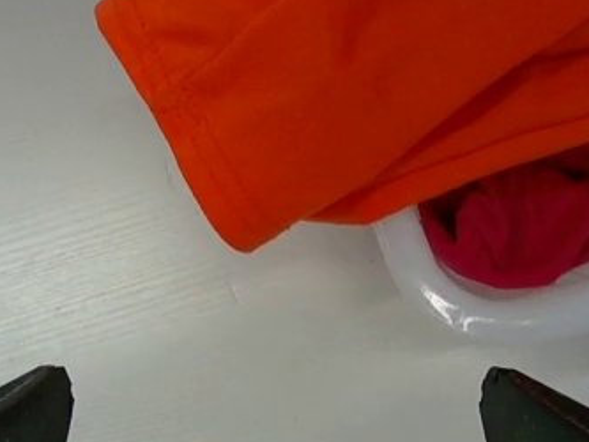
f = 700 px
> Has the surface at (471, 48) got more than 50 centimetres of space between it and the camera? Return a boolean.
False
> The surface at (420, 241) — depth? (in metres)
Roughly 0.217 metres.
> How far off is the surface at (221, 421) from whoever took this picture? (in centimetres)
Roughly 31.2 centimetres.
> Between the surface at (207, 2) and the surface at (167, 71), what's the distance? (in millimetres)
Roughly 24 millimetres.
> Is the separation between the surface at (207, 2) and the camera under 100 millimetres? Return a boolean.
False
